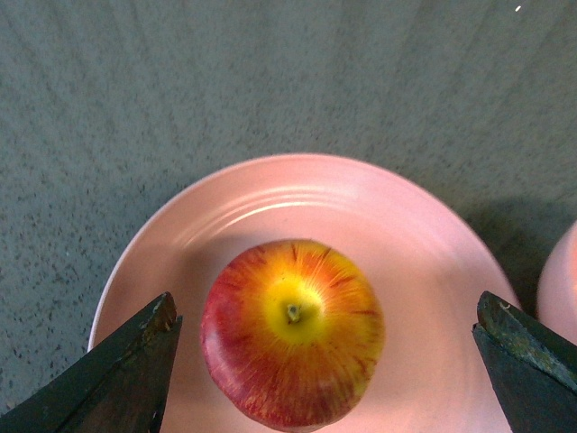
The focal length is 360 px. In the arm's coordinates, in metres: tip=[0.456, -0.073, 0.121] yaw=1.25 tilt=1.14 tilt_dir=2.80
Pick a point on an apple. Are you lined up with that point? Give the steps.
Apple: at (293, 332)
Spot straight below the gripper: (309, 325)
Offset right in the picture ≈ -0.005 m
Offset up in the picture ≈ -0.003 m
Picture right, in the arm's axes = (cos(yaw), sin(yaw)) = (cos(1.25), sin(1.25)) = (0.315, 0.949)
Picture up, in the arm's axes = (-sin(yaw), cos(yaw)) = (-0.949, 0.315)
Move = offset right · picture right + offset up · picture up = -0.005 · (0.315, 0.949) + (-0.003) · (-0.949, 0.315) = (0.001, -0.006) m
Goal = tip + move = (0.456, -0.073) + (0.001, -0.006) = (0.457, -0.079) m
Length of the move = √(0.001² + (-0.006)²) = 0.006 m
Lined up (within 0.02 m)? 0.006 < 0.02, so yes
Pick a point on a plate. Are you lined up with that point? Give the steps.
Plate: at (406, 271)
Spot straight below the gripper: (309, 325)
Offset right in the picture ≈ 0.063 m
Offset up in the picture ≈ 0.051 m
Picture right, in the arm's axes = (cos(yaw), sin(yaw)) = (cos(1.25), sin(1.25)) = (0.315, 0.949)
Picture up, in the arm's axes = (-sin(yaw), cos(yaw)) = (-0.949, 0.315)
Move = offset right · picture right + offset up · picture up = 0.063 · (0.315, 0.949) + 0.051 · (-0.949, 0.315) = (-0.029, 0.076) m
Goal = tip + move = (0.456, -0.073) + (-0.029, 0.076) = (0.427, 0.003) m
Length of the move = √((-0.029)² + 0.076²) = 0.081 m
Lined up (within 0.02 m)? 0.081 ≥ 0.02, so no
